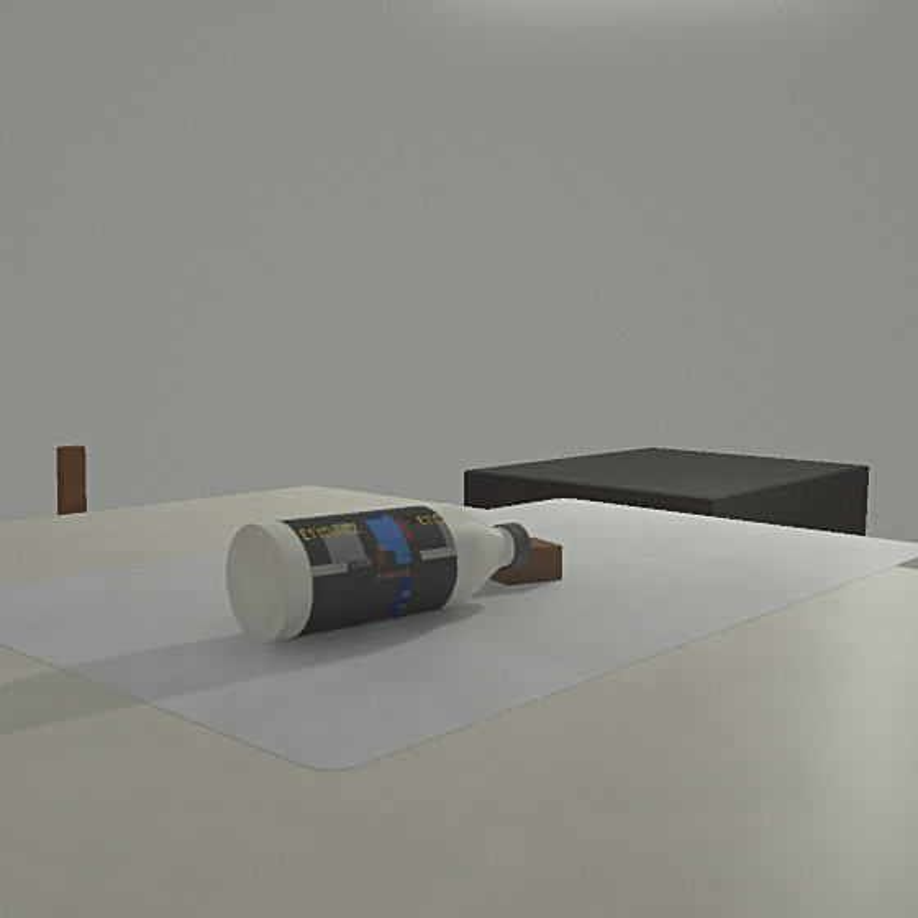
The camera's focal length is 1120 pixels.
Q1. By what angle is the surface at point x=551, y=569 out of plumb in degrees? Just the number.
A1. 0

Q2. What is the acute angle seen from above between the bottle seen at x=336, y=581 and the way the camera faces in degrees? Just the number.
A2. 49

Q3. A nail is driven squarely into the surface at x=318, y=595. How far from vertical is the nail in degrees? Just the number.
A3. 84

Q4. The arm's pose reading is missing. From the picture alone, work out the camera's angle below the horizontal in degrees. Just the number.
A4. 6

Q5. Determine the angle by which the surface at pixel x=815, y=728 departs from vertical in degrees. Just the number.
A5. 90

